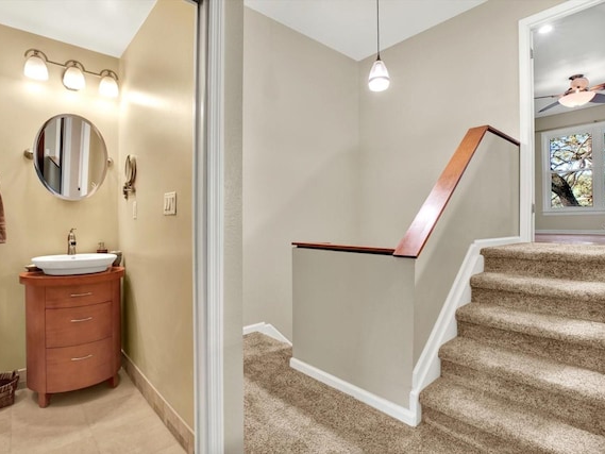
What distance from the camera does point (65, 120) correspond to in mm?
2507

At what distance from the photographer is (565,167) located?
612cm

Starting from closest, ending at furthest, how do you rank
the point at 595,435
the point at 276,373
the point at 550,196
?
1. the point at 595,435
2. the point at 276,373
3. the point at 550,196

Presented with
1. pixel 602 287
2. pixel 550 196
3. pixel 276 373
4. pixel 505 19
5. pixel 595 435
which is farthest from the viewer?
pixel 550 196

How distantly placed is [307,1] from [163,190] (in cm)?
223

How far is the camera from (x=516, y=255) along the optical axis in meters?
2.23

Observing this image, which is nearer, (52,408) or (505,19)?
(52,408)

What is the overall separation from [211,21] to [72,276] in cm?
174

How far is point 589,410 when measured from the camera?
4.70 ft

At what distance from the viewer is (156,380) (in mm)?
1955

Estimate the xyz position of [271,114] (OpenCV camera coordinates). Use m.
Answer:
(-0.29, -1.05, 3.11)

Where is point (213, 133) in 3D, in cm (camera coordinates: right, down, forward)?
(-36, -37, 132)

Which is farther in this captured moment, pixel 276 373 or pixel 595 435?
pixel 276 373

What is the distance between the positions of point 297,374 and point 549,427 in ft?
4.44

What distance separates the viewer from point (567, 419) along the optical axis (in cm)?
148

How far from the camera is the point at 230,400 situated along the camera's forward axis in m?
1.37

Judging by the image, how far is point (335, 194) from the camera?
3.74 metres

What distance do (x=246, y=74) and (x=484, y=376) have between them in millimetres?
2817

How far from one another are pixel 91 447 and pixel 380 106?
3.83 metres

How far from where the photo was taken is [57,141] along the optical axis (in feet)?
8.14

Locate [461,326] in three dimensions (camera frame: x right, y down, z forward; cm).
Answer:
(97, 61, 204)

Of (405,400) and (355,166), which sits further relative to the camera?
(355,166)

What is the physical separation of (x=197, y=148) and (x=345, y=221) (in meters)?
2.66
